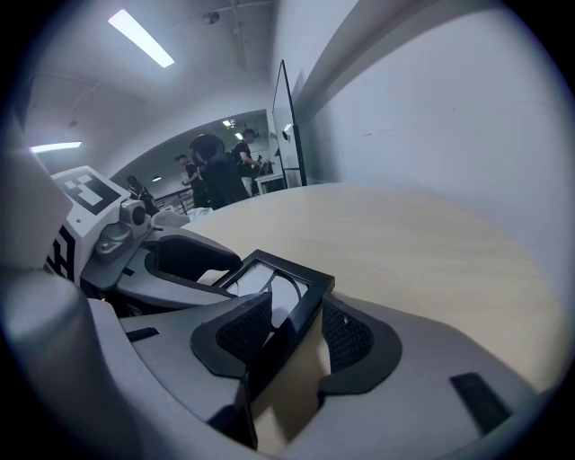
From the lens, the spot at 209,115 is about 1.890 m away.
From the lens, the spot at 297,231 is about 0.272 m away.
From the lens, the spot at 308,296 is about 0.105 m away.
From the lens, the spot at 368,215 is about 0.271 m away.
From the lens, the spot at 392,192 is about 0.368 m away.
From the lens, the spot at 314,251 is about 0.204 m away.
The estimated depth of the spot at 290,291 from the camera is 0.116 m.
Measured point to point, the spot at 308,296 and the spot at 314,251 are 0.104 m apart.
